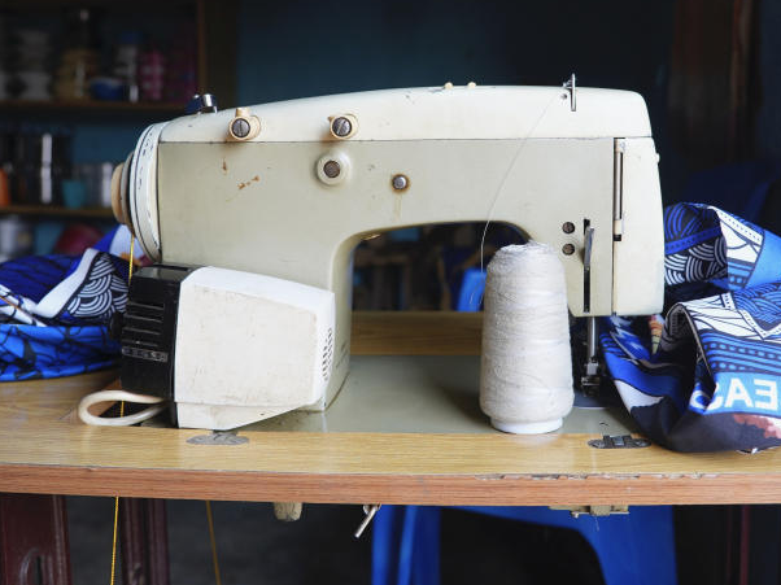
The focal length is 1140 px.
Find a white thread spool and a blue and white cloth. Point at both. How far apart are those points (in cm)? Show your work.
White thread spool: at (526, 341), depth: about 79.4 cm
Blue and white cloth: at (780, 339), depth: about 80.7 cm
Difference in the image plane: about 18.0 cm
Depth difference = 80.7 - 79.4 = 1.3 cm
Distance = sqrt(difference in the image plane^2 + depth difference^2) = sqrt(18.0^2 + 1.3^2) = 18.0 cm
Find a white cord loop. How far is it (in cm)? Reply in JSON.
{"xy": [118, 397], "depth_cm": 83.8}
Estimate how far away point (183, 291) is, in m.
0.835
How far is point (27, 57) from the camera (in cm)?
295.4
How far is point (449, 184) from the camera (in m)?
0.879
